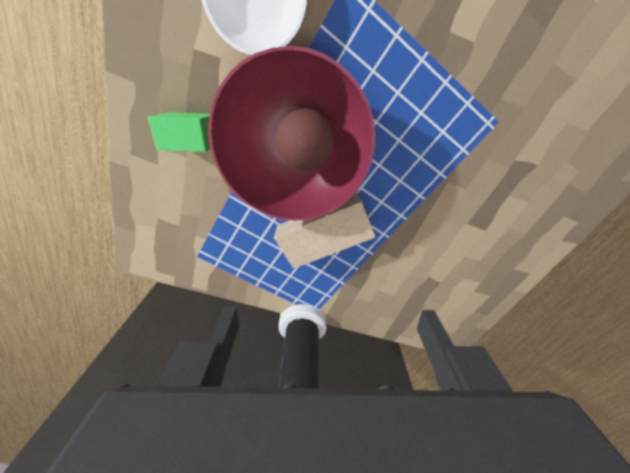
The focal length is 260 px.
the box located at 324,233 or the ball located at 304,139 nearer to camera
The ball.

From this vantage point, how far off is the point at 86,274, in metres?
Around 1.483 metres.

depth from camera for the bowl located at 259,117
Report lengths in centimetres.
Around 31.6 centimetres.

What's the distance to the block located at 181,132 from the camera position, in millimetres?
Around 287 millimetres.

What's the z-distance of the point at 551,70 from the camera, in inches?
Around 11.7 inches.

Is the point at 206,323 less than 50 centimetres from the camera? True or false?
False.

